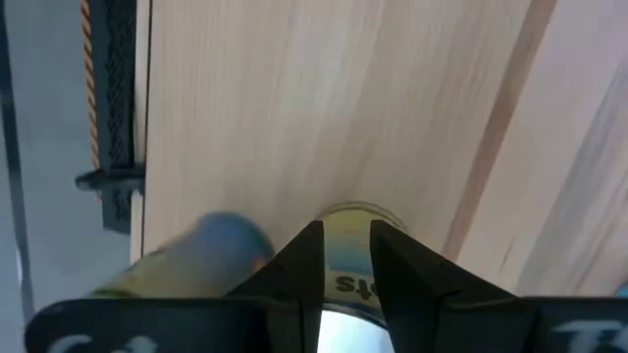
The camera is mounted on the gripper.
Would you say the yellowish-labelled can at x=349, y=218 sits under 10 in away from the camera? Yes.
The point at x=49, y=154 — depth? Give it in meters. 1.347 m.
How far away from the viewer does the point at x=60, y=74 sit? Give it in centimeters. 122.5 cm.
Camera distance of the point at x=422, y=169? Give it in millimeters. 180 mm.
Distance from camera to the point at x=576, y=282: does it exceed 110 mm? Yes.
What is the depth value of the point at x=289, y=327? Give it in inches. 1.7 in.
